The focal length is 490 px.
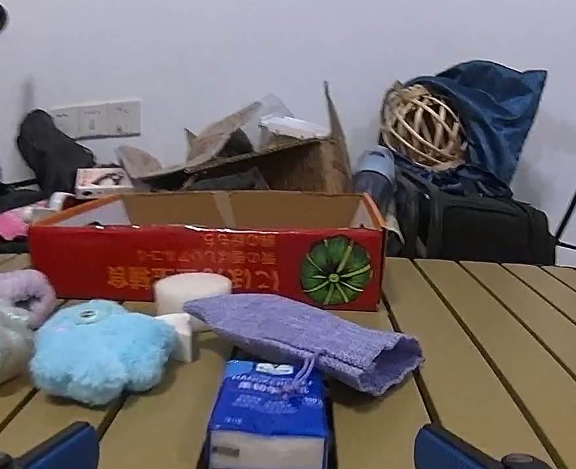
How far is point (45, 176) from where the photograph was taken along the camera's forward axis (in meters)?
1.046

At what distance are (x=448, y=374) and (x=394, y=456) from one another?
101 millimetres

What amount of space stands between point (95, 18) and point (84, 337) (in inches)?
44.30

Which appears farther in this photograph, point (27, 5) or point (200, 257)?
point (27, 5)

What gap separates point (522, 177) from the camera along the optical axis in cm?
116.3

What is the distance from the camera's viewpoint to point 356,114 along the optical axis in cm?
114.9

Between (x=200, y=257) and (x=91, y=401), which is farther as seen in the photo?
(x=200, y=257)

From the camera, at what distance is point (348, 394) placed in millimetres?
272

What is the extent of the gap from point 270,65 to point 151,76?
0.964ft

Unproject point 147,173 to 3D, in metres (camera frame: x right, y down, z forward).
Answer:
(-0.217, -0.098, 0.737)

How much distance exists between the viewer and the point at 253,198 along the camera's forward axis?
2.056ft

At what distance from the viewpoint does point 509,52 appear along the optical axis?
3.616ft

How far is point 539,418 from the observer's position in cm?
24.0

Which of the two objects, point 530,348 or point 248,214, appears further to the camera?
point 248,214

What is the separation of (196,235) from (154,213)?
0.861 feet

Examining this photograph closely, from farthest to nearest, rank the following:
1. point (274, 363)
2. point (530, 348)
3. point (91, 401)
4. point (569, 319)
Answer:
1. point (569, 319)
2. point (530, 348)
3. point (274, 363)
4. point (91, 401)

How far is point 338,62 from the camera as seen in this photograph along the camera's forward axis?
1127 mm

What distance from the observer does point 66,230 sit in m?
0.412

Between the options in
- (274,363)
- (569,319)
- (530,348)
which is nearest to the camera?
(274,363)

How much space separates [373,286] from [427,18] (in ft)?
3.123

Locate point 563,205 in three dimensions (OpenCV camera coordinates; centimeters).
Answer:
(74.7, -10.5, 117.2)

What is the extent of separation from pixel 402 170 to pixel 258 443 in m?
0.786

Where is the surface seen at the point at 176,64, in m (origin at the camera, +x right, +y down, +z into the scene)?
(-0.266, -0.428, 1.136)
